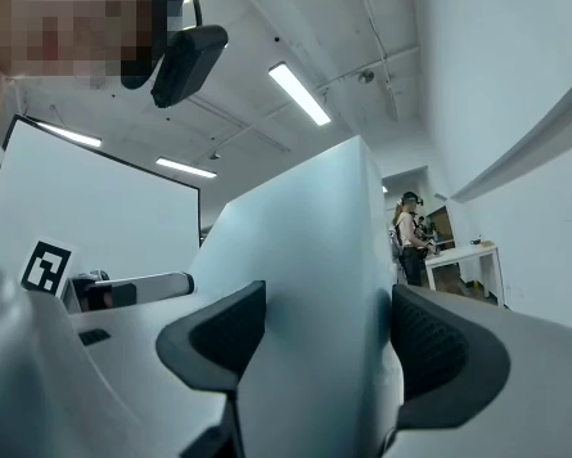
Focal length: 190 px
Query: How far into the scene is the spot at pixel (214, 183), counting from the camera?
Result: 5.94 meters
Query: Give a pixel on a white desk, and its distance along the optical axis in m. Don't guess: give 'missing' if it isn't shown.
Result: (469, 252), 1.53 meters
